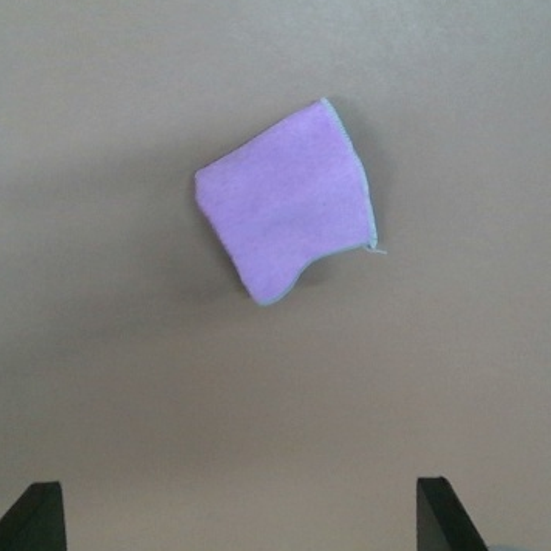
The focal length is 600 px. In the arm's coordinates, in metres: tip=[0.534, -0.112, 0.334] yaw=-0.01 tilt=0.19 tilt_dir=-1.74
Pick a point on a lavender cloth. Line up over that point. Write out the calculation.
Lavender cloth: at (287, 205)
Going straight down, the gripper lands at: (276, 227)
Gap right in the image ≈ 0.008 m
Gap up in the image ≈ 0.017 m
Image right, in the arm's axes = (cos(yaw), sin(yaw)) = (cos(-0.01), sin(-0.01)) = (1.000, -0.010)
Image up, in the arm's axes = (-sin(yaw), cos(yaw)) = (0.010, 1.000)
Move = gap right × image right + gap up × image up = 0.008 × (1.000, -0.010) + 0.017 × (0.010, 1.000) = (0.008, 0.017) m
Target = tip + move = (0.534, -0.112) + (0.008, 0.017) = (0.542, -0.095) m
Length of the move = √(0.008² + 0.017²) = 0.019 m
Lined up to begin with (within 0.02 m)? 0.019 < 0.02, so yes
